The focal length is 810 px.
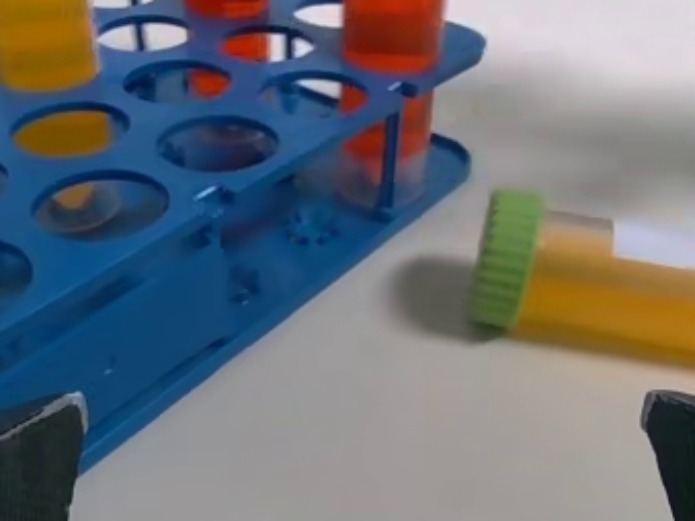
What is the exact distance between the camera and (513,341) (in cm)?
20.9

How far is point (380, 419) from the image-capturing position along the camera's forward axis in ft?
0.607

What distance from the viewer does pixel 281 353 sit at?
0.202m

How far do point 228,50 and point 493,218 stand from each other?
0.106 metres

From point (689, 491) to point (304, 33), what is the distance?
0.634ft

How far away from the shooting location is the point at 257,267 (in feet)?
0.736

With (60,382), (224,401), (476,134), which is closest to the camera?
(60,382)

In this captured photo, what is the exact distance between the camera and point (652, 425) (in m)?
0.101

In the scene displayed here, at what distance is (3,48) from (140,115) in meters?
0.042

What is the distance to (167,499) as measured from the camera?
6.40 inches

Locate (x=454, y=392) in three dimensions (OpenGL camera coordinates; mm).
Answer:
(25, -32, -193)

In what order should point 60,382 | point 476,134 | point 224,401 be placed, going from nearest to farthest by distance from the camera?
point 60,382
point 224,401
point 476,134

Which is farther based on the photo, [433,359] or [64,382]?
[433,359]

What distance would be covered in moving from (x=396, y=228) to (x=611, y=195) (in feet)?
0.241

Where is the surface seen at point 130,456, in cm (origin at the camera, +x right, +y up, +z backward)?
(-4.7, -4.3, -17.2)

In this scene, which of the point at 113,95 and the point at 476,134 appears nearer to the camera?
the point at 113,95

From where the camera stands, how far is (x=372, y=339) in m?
0.207

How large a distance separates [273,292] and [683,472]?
136 mm

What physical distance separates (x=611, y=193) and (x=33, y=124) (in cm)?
17.5

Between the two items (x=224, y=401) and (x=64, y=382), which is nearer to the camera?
(x=64, y=382)

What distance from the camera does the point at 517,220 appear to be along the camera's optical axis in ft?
0.650

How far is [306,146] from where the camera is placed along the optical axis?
0.195m

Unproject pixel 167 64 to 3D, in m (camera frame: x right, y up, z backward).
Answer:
(-0.051, 0.055, -0.234)
